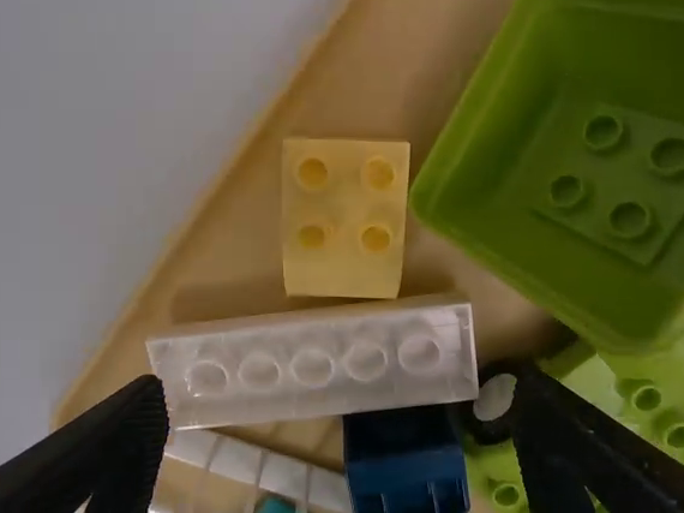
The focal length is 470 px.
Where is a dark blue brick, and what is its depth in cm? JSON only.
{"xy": [406, 465], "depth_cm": 12.9}
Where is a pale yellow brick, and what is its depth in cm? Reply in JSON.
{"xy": [346, 219], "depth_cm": 13.1}
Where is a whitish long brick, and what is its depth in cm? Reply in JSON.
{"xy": [313, 367], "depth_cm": 14.1}
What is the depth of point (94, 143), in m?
0.15
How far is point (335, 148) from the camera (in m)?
0.13
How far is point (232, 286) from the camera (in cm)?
15.4
